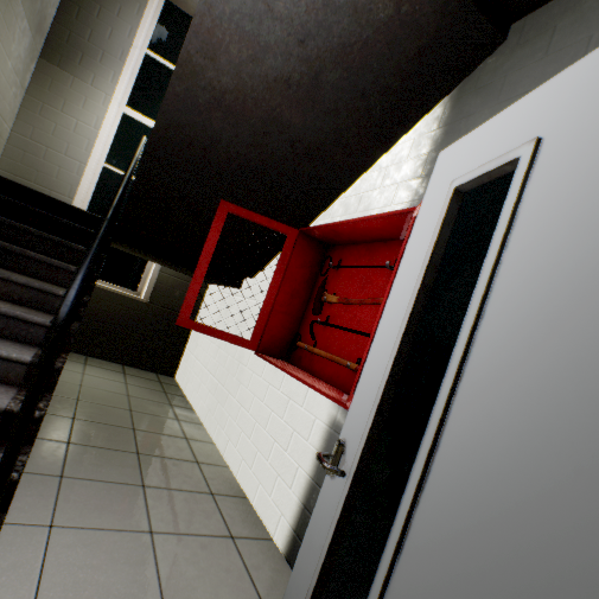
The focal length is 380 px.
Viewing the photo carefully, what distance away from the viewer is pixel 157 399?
177 inches

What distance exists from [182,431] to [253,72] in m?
3.17

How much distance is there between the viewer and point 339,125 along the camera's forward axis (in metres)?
2.73

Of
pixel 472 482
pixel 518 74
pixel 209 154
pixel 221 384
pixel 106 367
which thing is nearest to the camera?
pixel 472 482

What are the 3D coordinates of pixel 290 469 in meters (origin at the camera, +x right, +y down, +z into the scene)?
(-0.07, 1.16, 2.51)

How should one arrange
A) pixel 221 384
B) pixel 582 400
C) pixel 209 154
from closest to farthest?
pixel 582 400 < pixel 209 154 < pixel 221 384

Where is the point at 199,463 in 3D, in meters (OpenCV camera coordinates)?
(-0.86, 1.41, 3.14)

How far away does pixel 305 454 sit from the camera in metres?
2.43

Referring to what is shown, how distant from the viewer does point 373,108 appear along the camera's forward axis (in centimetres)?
261

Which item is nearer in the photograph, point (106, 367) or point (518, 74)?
point (518, 74)

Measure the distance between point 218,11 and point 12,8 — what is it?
3059 mm

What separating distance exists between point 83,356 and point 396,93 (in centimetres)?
505

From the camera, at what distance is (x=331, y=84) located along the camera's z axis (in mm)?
2498

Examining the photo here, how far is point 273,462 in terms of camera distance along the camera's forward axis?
272 centimetres

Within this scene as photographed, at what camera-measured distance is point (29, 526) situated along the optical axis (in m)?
1.75

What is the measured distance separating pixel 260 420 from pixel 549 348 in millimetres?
2724

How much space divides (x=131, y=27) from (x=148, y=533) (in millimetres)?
6172

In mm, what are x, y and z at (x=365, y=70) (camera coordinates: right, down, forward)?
(400, -1384, 2415)

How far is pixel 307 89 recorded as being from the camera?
2.53 meters

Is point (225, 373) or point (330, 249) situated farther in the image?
point (225, 373)

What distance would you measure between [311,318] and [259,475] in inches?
49.8

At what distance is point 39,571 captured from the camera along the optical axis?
1523 mm

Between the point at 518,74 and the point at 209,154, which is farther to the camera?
the point at 209,154
